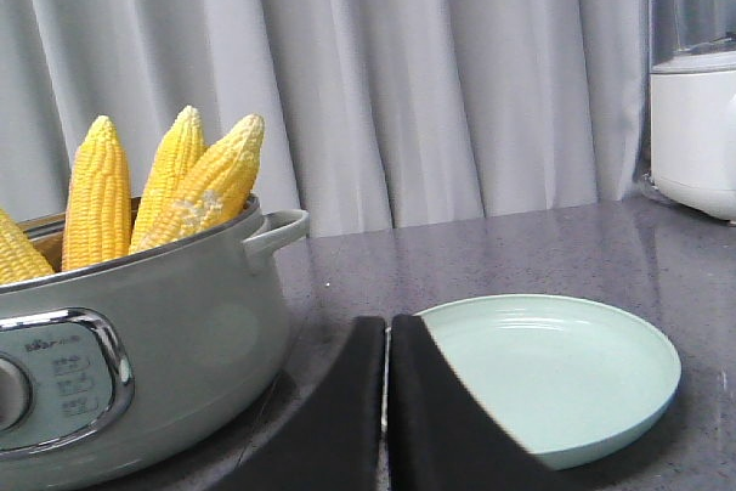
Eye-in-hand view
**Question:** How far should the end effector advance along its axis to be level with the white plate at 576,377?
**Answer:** 8.6 in.

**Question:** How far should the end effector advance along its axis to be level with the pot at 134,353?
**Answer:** 7.2 in.

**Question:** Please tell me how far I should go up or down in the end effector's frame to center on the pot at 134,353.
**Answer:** Down: 4.8 in.

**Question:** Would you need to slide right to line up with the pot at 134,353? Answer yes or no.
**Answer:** No.

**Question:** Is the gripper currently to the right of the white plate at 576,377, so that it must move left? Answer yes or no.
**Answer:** No.

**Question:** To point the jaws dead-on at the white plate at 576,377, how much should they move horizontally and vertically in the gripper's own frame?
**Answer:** Right: 4.7 in, down: 6.6 in.

